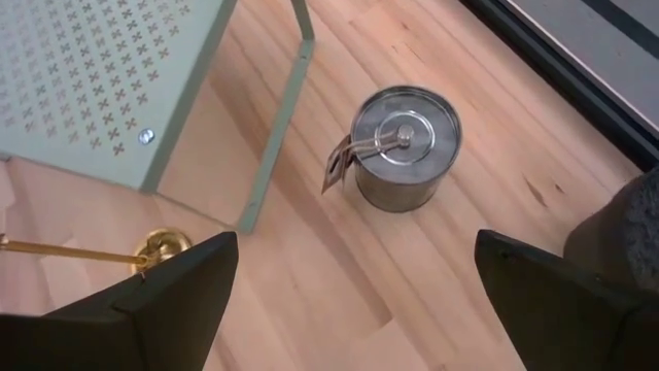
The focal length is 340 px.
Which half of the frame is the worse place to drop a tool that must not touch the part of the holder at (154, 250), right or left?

left

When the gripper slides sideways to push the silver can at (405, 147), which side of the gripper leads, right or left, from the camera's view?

right

